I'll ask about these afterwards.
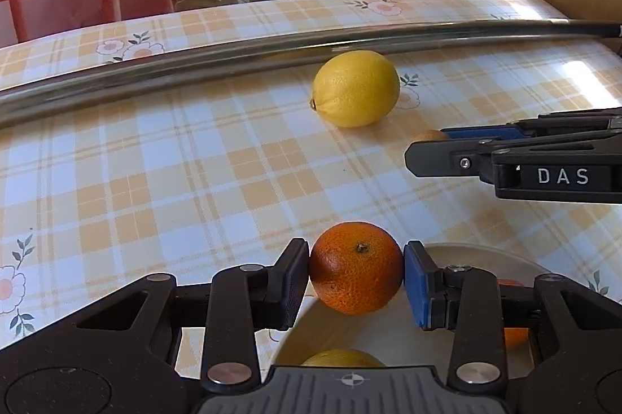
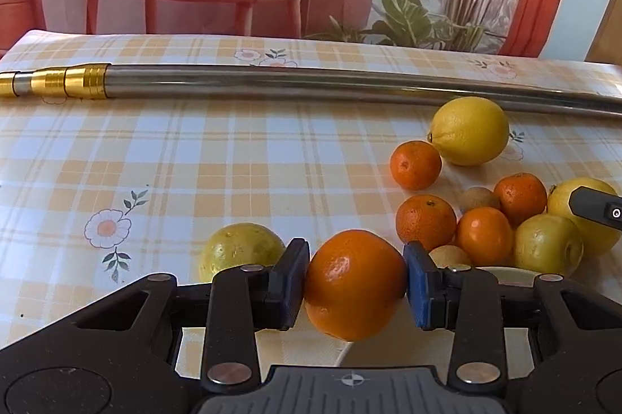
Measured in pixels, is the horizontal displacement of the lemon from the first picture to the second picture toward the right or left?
Right.
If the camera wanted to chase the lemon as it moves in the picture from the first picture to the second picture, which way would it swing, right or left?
Right.
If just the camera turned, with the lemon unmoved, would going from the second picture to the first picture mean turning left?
No.
